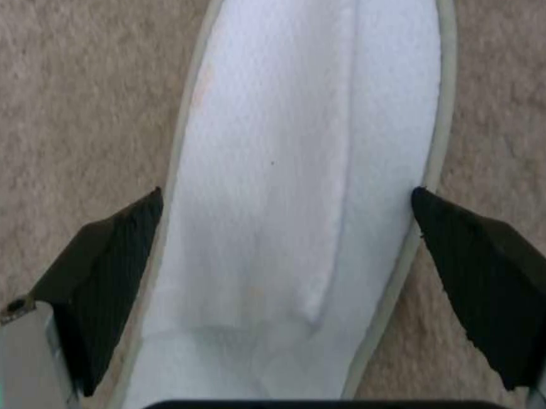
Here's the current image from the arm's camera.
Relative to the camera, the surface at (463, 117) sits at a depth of 13 cm.
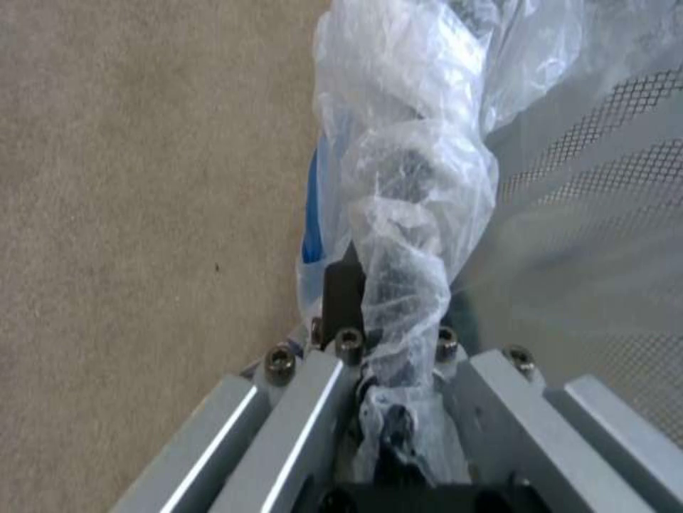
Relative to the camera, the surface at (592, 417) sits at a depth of 7 cm.
